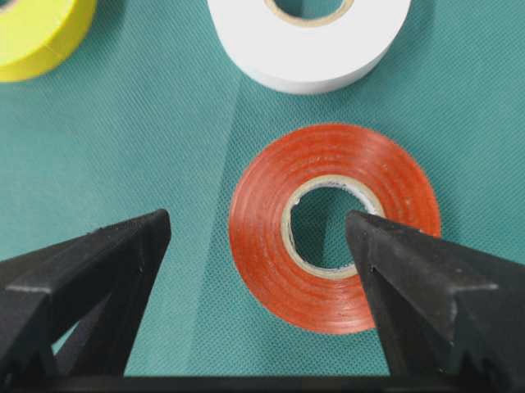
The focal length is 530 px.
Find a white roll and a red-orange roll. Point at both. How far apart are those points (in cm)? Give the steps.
White roll: at (312, 49), depth ≈ 19.1 cm
Red-orange roll: at (329, 155), depth ≈ 19.0 cm
Offset across the image ≈ 3.9 cm
Depth offset = 19.1 - 19.0 = 0.1 cm
Total distance = √(offset across the image² + depth offset²) = √(3.9² + 0.1²) = 3.9 cm
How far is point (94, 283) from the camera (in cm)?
10.4
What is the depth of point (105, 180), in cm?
20.9
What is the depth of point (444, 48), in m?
0.208
